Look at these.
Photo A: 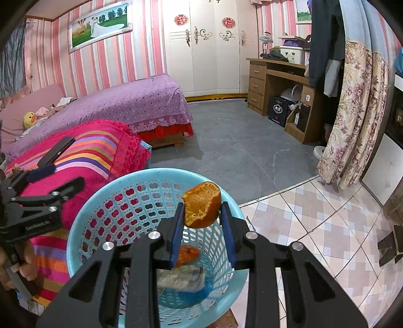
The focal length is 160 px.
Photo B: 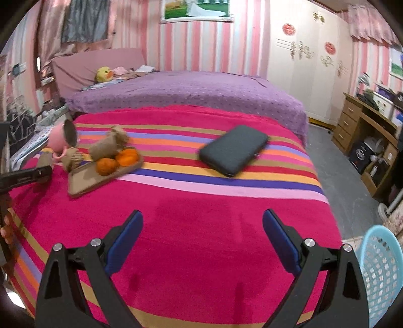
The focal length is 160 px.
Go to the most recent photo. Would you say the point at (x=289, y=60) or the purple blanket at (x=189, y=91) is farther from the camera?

the point at (x=289, y=60)

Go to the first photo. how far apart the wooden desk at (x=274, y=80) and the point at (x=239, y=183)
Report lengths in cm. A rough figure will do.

142 centimeters

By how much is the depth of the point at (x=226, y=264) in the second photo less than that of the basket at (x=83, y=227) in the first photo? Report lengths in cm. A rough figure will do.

4 centimeters

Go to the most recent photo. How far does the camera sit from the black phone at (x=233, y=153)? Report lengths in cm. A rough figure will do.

26 centimeters

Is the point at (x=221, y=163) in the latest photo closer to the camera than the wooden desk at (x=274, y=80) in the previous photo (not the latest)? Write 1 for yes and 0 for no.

1

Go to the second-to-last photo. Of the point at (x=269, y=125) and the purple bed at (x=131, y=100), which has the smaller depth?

the purple bed at (x=131, y=100)

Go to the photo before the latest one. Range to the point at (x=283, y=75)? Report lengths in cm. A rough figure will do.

123 centimeters

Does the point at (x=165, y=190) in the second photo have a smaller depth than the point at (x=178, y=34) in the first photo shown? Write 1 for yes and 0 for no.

1

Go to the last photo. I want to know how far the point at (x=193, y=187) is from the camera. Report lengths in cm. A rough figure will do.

22 centimeters

